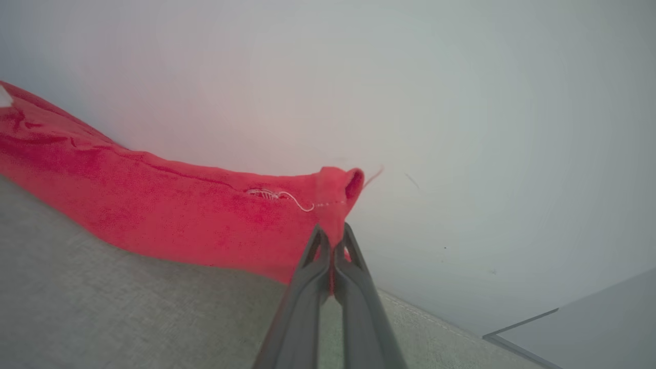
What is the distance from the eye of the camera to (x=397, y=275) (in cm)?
34.5

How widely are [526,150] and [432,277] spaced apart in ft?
0.646

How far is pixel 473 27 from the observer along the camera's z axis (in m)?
0.161

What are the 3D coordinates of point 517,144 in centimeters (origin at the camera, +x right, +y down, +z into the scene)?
(15.5, -3.3, 20.0)

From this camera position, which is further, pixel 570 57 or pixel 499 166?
pixel 499 166

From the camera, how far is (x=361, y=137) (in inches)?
9.16

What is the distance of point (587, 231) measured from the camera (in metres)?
0.231

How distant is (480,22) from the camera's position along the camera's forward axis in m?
0.158

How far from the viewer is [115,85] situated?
27.4cm

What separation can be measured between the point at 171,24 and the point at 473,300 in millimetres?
464

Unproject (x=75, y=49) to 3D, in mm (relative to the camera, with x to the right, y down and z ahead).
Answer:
(-275, -149, 257)

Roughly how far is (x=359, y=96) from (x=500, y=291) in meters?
0.304

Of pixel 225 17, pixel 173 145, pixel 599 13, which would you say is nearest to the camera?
pixel 599 13

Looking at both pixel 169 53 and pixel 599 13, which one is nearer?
pixel 599 13

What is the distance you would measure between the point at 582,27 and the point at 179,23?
0.296 meters

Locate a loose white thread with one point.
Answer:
(298, 204)

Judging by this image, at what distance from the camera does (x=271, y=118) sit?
24.5 centimetres

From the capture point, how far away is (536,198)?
22.4cm
